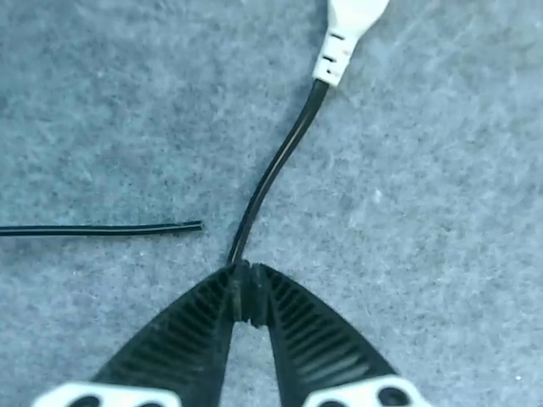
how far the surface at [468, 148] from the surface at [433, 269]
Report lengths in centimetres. about 4.6 cm
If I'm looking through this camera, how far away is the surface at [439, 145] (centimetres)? about 13.6 cm
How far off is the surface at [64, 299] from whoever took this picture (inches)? about 5.7 in
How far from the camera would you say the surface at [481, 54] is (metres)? about 0.132 m
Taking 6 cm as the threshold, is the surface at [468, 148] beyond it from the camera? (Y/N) Y
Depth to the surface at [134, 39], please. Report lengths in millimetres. about 129 mm
